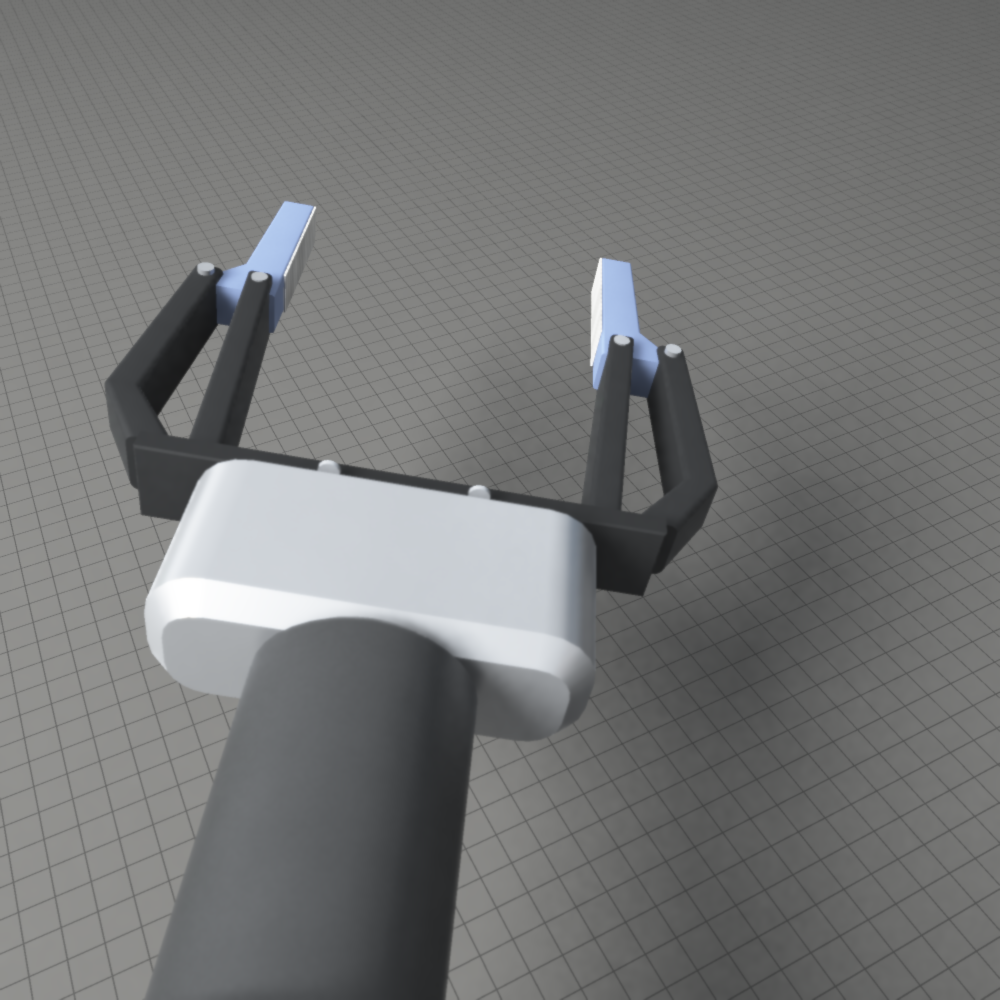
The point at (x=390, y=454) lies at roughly 411 millimetres from the camera.
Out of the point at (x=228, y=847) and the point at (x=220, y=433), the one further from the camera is the point at (x=220, y=433).
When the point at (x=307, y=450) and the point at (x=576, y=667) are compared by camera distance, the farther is the point at (x=307, y=450).
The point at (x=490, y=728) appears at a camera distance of 213 millimetres.
